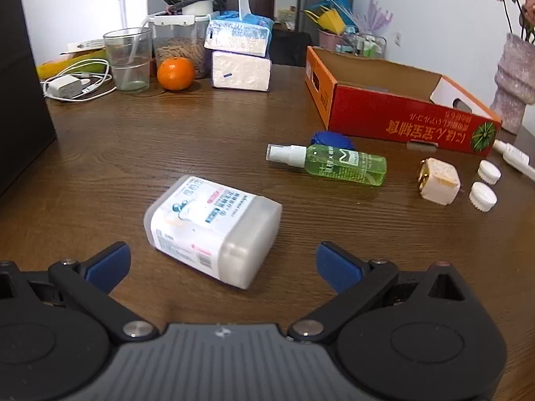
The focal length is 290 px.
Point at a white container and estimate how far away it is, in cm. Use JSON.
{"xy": [220, 229], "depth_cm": 18.4}
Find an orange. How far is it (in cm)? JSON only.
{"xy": [177, 73], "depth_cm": 45.7}
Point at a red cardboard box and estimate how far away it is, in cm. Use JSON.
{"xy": [365, 98], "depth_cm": 33.5}
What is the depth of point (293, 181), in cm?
29.4
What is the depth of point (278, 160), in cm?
29.9
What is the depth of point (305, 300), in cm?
18.7
